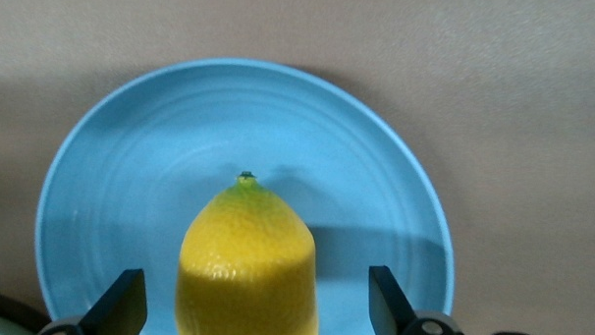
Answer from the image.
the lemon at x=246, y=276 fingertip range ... 3.1 cm
